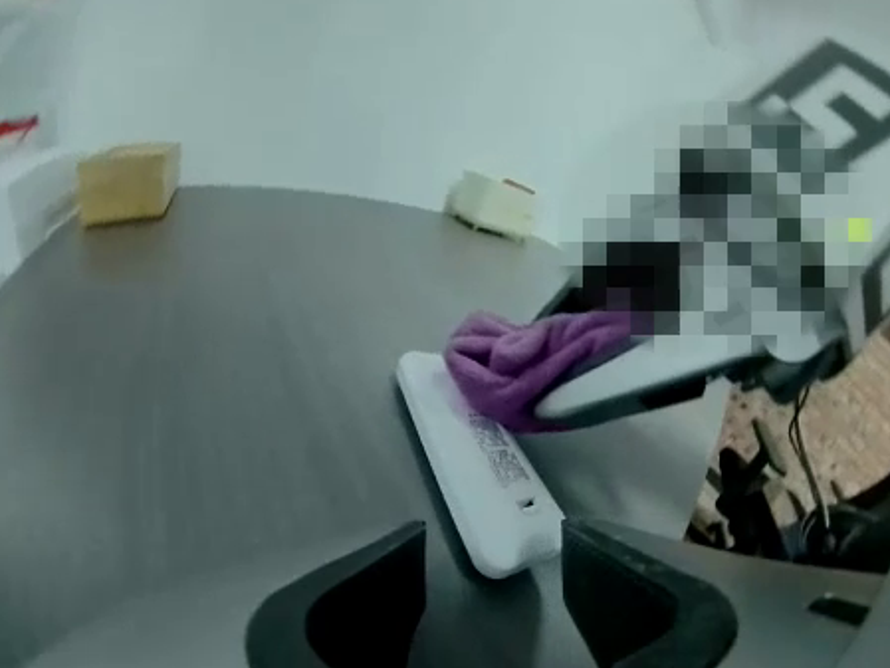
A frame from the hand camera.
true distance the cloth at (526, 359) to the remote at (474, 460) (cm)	5.0
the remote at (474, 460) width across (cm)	4.1
